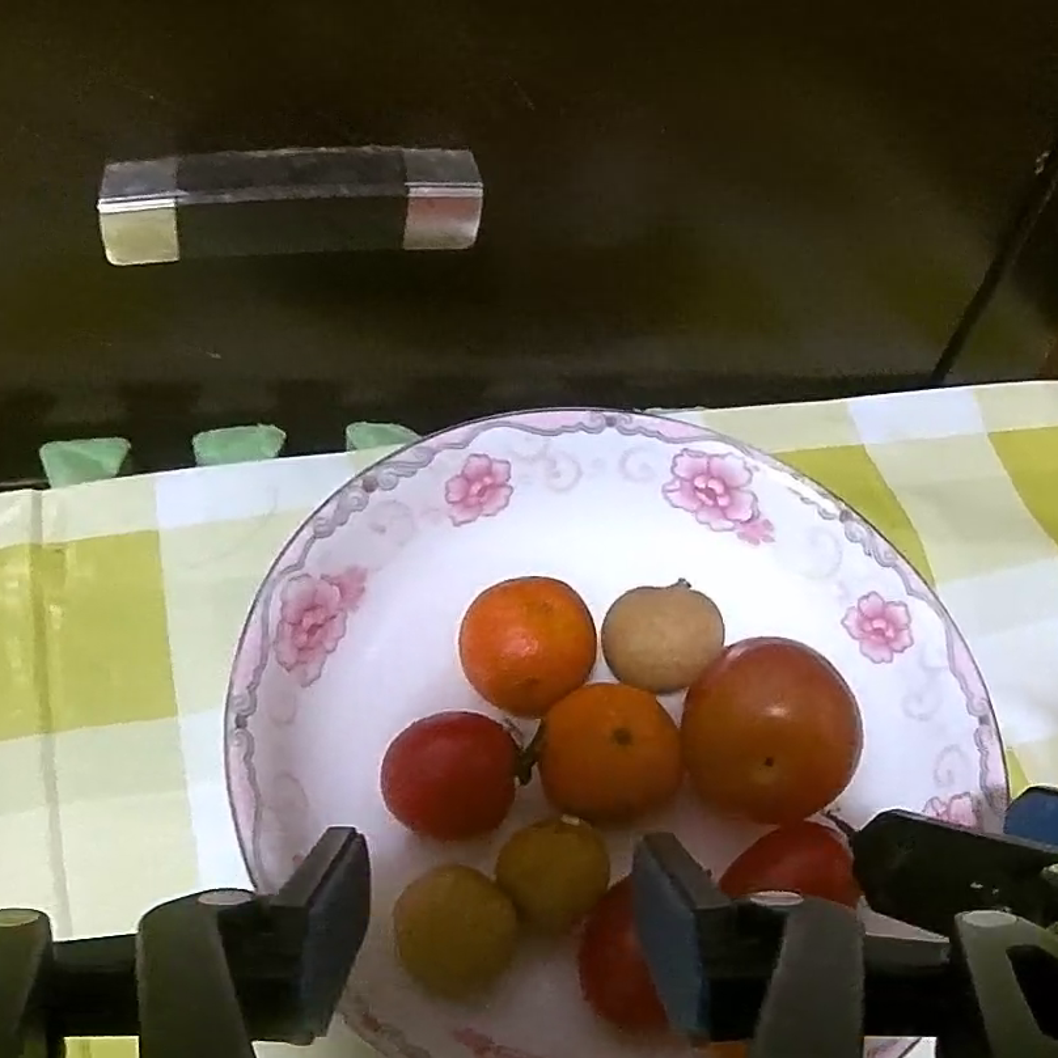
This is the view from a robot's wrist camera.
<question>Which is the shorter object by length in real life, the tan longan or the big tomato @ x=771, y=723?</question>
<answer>The tan longan</answer>
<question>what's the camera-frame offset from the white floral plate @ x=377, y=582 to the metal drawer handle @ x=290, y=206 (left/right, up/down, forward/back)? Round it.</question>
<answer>Left: 2 centimetres, up: 8 centimetres, back: 3 centimetres</answer>
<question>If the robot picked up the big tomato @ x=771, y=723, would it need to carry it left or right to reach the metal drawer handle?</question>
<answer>Left</answer>
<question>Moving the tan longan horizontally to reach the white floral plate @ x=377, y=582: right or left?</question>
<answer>Left</answer>
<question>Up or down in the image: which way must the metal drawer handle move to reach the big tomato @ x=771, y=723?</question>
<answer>Down</answer>
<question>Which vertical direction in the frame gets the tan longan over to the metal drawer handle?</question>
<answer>Up</answer>
